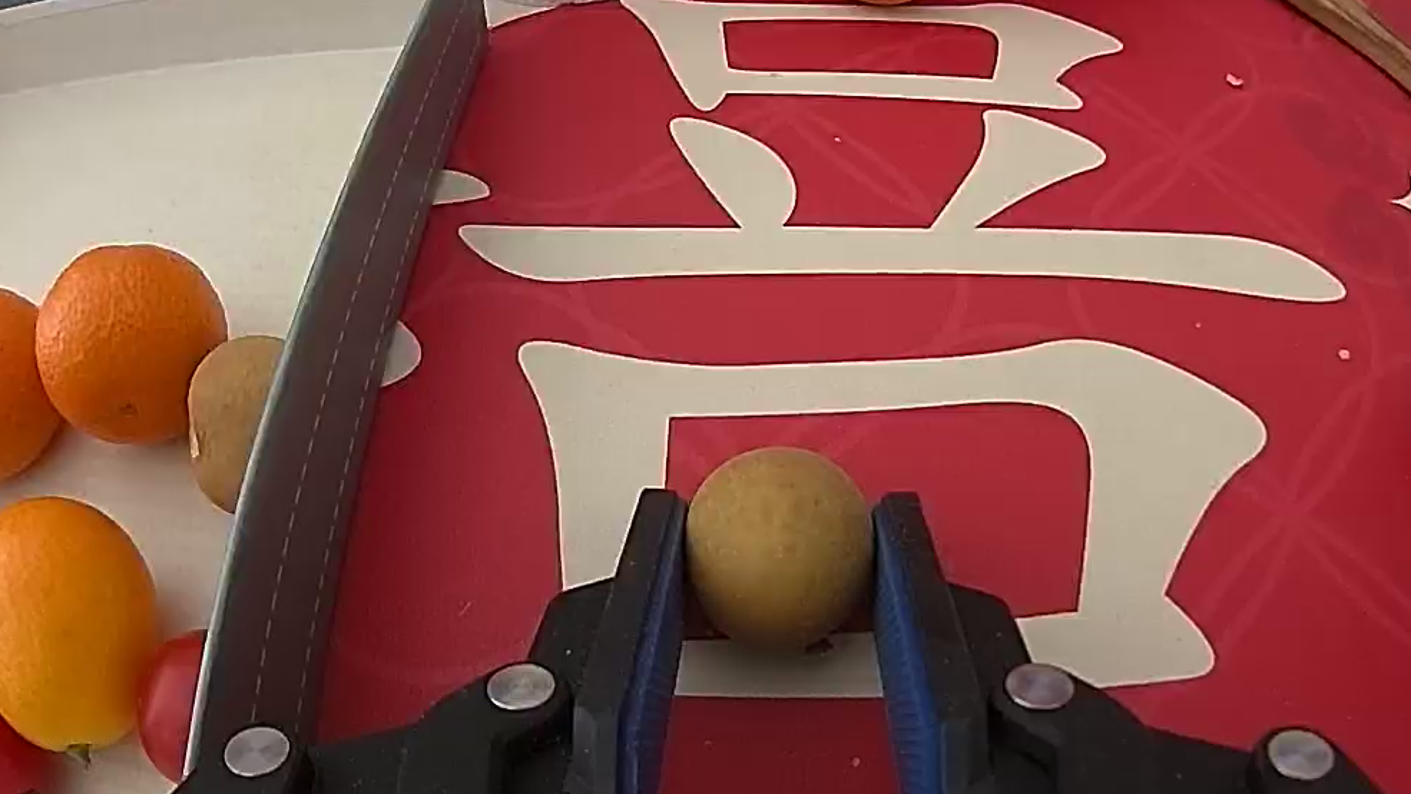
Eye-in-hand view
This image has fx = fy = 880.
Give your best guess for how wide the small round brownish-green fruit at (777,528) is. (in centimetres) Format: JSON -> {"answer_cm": 2.3}
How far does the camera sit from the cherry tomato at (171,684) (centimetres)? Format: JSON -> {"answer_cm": 8.7}
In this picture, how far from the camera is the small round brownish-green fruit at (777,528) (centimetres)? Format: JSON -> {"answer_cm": 10.4}
